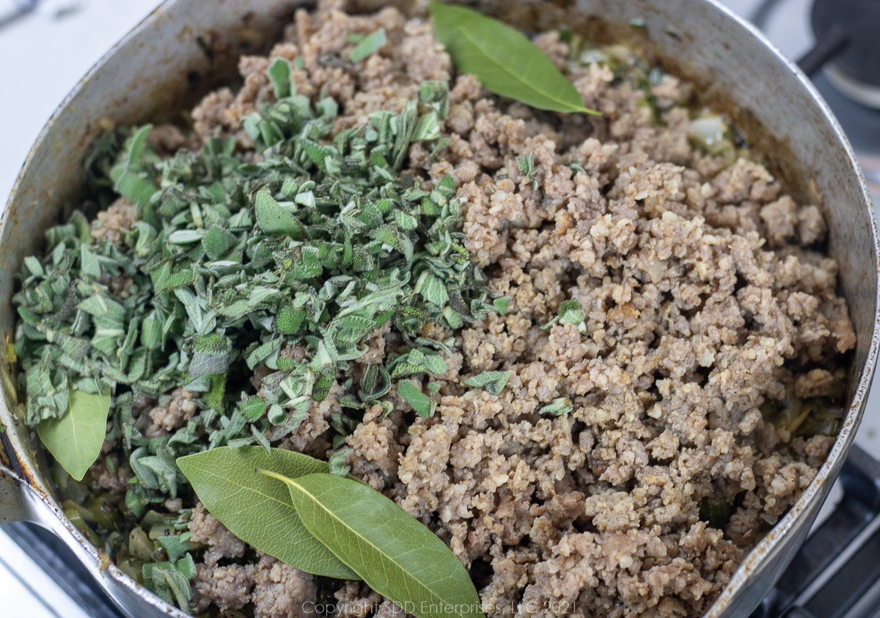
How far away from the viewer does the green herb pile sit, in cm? 33.1
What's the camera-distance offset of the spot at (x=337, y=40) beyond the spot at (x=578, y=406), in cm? 5.9
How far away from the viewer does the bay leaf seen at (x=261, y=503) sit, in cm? 32.3
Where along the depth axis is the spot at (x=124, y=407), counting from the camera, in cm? 34.6
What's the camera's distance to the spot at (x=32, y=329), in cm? 35.7
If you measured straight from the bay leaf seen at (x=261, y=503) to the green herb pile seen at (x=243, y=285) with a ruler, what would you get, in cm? 6.9
